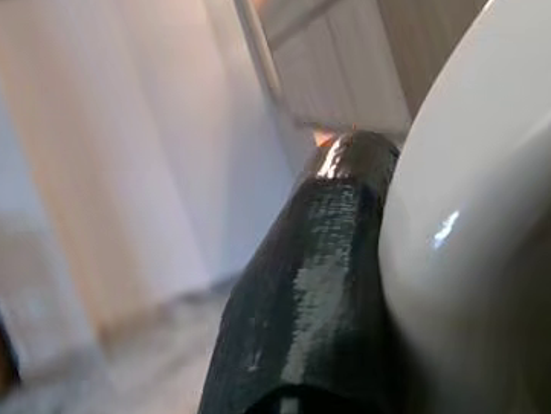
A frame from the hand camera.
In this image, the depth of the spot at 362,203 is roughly 7 cm.
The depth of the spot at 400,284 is 6 cm.
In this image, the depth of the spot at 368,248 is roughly 6 cm.
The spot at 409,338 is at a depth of 6 cm.
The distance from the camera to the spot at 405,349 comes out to 6 cm.
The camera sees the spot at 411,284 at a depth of 6 cm.
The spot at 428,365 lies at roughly 6 cm from the camera.
